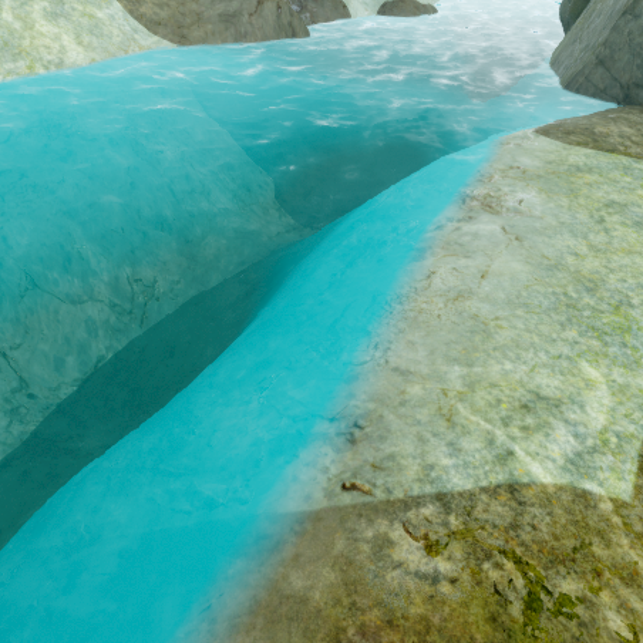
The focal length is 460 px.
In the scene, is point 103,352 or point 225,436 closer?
point 225,436

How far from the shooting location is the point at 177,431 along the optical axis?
6.24m

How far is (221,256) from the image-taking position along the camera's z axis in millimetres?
14908

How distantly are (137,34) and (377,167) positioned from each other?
11433mm

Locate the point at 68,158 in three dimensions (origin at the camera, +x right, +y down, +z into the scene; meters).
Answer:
(-7.36, -4.76, 12.72)

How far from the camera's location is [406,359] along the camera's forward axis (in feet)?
19.2

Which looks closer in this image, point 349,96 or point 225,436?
point 225,436

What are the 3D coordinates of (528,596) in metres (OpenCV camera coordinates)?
(1.55, 2.06, 3.62)

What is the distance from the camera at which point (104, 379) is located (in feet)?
43.5

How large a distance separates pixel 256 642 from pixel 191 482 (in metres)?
2.10

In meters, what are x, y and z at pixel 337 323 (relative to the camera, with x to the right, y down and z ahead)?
(0.24, 0.01, 6.87)

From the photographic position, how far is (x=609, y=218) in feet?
28.0

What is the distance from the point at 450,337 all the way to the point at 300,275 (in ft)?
13.4

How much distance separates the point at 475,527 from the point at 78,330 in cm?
1227

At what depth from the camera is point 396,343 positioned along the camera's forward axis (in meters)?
6.15

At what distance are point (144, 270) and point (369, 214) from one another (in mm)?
7610

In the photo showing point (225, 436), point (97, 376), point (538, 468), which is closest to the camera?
point (538, 468)

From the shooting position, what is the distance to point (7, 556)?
570cm

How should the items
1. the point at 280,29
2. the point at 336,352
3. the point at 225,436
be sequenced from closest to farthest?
the point at 225,436, the point at 336,352, the point at 280,29

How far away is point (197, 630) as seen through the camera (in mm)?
3882

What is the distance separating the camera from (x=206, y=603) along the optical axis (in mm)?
4045

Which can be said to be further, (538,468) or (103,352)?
(103,352)

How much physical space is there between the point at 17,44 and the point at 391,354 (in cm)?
1535
